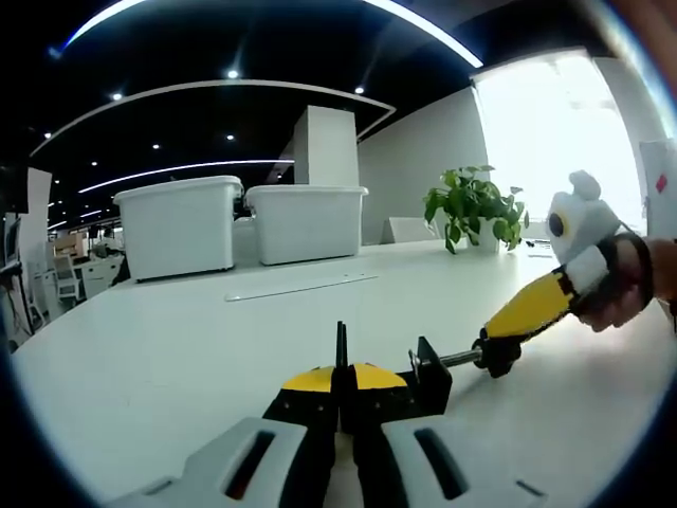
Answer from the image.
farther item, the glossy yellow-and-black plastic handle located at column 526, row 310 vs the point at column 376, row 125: The point at column 376, row 125
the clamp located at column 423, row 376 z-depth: 3.8 inches
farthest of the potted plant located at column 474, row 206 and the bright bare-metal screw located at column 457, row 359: The potted plant
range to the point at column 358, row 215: 30.3 inches
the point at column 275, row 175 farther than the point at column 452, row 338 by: 194.5 inches
